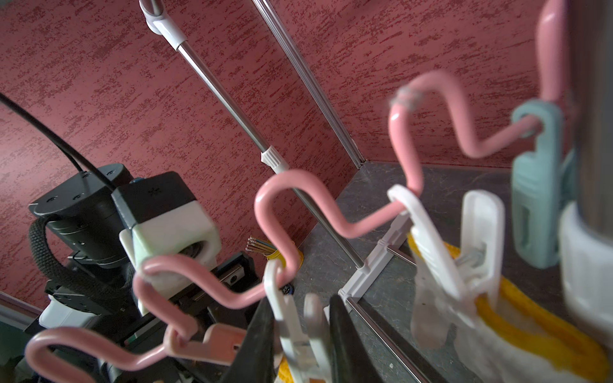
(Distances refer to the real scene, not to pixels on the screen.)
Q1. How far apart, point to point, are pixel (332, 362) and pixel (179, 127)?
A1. The distance is about 28.7 inches.

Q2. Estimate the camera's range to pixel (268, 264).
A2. It's 3.3 inches away.

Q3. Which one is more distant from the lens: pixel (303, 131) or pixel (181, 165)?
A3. Pixel (303, 131) is further.

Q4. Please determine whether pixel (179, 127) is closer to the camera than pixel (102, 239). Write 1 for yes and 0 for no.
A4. 0

